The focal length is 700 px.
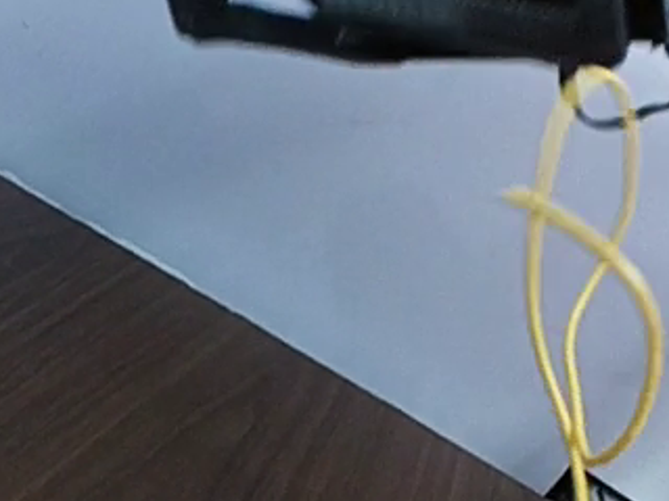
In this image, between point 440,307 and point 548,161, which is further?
point 440,307

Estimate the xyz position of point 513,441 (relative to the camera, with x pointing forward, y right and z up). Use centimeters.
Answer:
(55.9, 15.1, -15.5)

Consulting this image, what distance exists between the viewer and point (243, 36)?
6.80 inches

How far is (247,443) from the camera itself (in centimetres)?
37.5

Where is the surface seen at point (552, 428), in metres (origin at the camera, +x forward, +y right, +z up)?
(0.552, 0.183, -0.143)

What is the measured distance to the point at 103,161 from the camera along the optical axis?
1.902 feet

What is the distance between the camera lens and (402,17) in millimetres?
128

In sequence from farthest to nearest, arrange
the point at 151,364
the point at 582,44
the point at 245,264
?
the point at 245,264, the point at 151,364, the point at 582,44

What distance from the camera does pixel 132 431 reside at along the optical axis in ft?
1.097

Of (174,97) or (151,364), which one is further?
(174,97)

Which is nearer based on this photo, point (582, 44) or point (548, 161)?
point (582, 44)

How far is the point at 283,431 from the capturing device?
0.404 metres

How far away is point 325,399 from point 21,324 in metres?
0.205

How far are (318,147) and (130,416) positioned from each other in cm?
27.4

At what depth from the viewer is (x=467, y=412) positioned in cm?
56.1

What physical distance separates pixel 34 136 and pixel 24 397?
0.346 m

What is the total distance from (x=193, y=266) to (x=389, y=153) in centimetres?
18.9

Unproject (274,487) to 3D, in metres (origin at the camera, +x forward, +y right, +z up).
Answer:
(0.351, -0.030, -0.123)

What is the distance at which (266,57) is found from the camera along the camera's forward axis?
0.534 meters

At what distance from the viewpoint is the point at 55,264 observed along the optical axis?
0.447 m

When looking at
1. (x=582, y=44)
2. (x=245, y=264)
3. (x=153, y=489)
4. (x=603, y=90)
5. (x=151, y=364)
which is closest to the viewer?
(x=582, y=44)

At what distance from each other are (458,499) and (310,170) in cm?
27.0

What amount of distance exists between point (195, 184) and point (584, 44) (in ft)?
1.495
